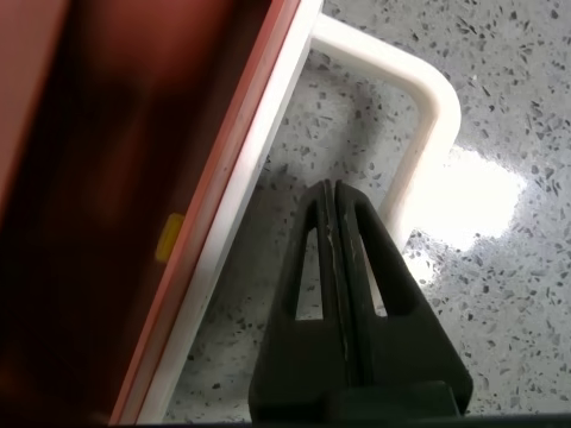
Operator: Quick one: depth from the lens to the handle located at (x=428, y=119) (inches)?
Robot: Approximately 3.0 in.
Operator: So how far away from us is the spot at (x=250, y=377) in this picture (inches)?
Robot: Approximately 6.5 in.
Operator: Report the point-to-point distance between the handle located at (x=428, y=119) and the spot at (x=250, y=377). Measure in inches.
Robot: Looks like 5.2 in.
